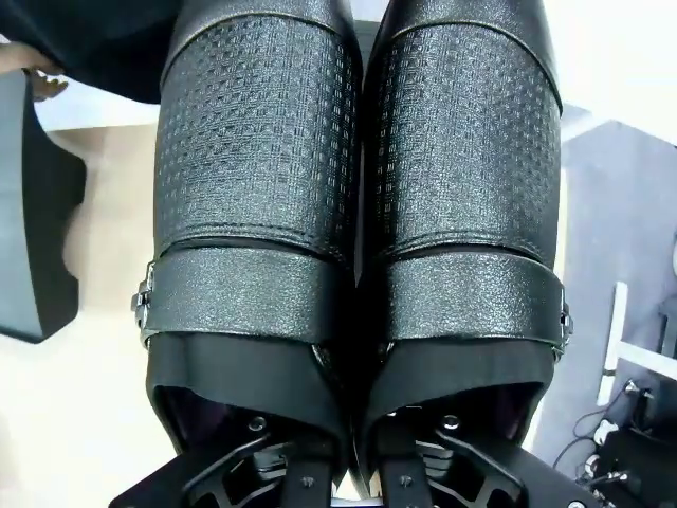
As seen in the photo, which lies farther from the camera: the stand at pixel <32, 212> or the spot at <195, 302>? It would be the stand at pixel <32, 212>.
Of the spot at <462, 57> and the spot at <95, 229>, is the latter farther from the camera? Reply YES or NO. YES.
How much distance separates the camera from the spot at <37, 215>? It's about 0.266 m away.
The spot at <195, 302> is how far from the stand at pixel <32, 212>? Just about 0.288 m.
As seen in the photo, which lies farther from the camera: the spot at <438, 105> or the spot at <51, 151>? The spot at <51, 151> is deeper.
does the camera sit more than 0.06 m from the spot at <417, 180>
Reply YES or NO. YES.
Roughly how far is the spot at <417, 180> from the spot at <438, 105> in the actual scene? About 0.023 m, straight-line.
